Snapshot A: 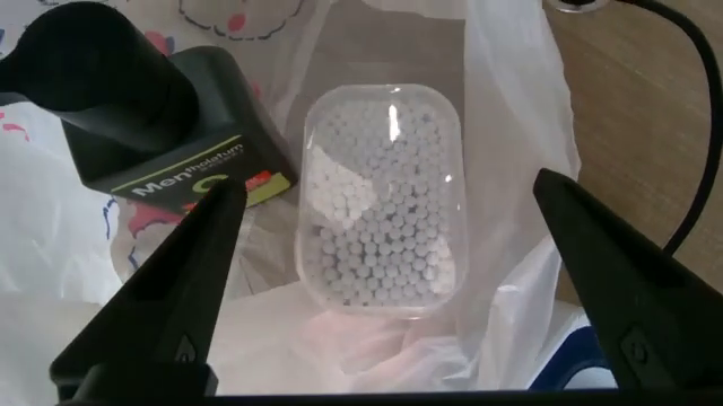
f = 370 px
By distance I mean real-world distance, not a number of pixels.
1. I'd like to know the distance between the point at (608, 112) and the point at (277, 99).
My estimate is 0.210 m.
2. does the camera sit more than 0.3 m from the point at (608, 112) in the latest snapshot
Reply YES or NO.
NO
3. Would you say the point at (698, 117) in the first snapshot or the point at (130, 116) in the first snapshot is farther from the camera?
The point at (698, 117) in the first snapshot, I'd say.
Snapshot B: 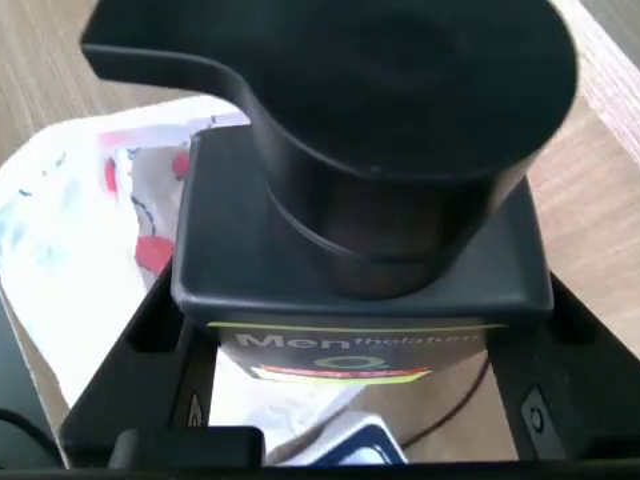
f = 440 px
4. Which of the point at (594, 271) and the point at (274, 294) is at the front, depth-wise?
The point at (274, 294) sits closer.
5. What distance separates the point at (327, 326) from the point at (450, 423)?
0.376 m
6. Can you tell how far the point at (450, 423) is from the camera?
About 0.401 m.
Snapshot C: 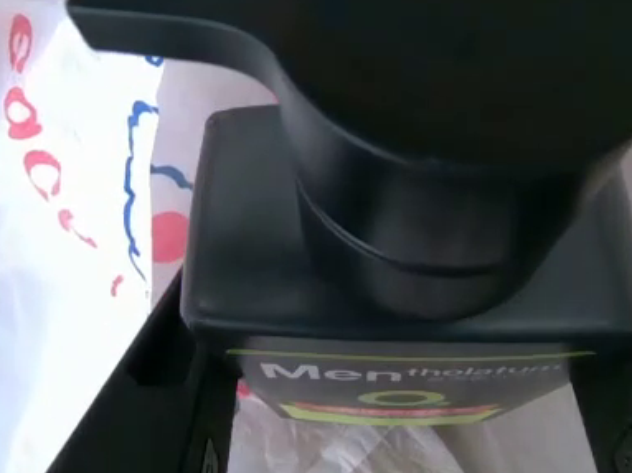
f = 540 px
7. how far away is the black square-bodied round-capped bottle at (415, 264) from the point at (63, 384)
It comes to 0.174 m.
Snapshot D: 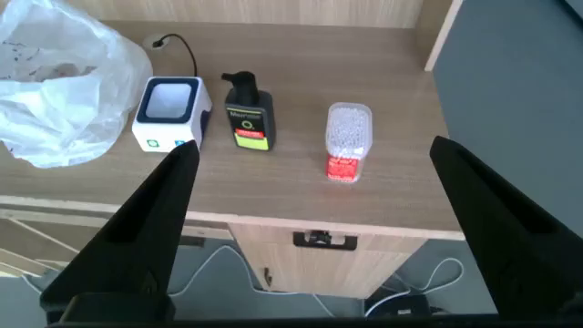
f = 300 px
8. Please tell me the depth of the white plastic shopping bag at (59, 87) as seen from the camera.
It's about 0.375 m away.
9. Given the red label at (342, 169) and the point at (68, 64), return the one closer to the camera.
The nearer one is the red label at (342, 169).
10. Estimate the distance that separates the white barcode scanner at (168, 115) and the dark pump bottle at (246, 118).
About 0.128 m, straight-line.
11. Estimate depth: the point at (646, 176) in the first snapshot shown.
Somewhere near 0.225 m.
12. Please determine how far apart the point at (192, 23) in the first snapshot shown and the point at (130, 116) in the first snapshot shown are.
Roughly 0.182 m.
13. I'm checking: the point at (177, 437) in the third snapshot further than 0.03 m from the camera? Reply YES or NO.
YES
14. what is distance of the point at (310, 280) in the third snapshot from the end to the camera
It's about 0.074 m away.
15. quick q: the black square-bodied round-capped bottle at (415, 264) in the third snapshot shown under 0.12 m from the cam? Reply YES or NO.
YES
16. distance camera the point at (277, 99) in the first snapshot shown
It's 0.235 m away.
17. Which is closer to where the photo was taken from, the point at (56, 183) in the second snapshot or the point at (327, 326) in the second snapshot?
I'd say the point at (327, 326) in the second snapshot.
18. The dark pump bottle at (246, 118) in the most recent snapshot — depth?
0.419 m from the camera.
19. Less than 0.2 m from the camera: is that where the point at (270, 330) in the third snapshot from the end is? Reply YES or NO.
YES
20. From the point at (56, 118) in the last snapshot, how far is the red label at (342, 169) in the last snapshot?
I get 0.387 m.
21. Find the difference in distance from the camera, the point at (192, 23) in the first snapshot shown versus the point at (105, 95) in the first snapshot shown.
Just about 0.155 m.
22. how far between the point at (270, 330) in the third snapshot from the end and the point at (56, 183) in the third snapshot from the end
Estimated: 0.213 m.
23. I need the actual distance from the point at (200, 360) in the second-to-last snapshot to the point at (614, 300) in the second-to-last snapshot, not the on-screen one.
I'd say 0.062 m.
